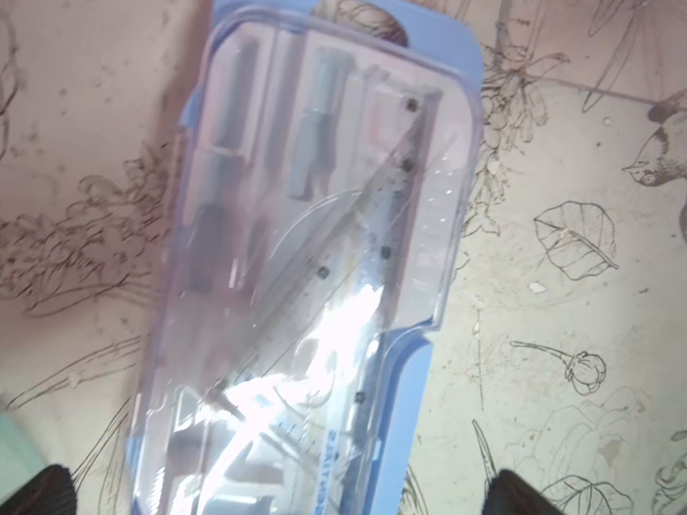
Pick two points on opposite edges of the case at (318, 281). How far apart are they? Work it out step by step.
Actual span ≈ 10.5 cm
Edge pixels: (168, 251), (443, 306)
Span in pixels = √((443 − 168)² + (306 − 251)²) = 280 px
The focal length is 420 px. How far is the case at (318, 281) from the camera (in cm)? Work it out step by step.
Depth = focal length × actual span ÷ span in pixels = 420 × 10.5 ÷ 280 = 15.8 cm
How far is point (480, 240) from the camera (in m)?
0.183
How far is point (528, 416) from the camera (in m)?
0.196
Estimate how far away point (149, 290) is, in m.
0.158
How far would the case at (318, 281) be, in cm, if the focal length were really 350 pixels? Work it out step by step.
Depth = focal length × actual span ÷ span in pixels = 350 × 10.5 ÷ 280 = 13.1 cm
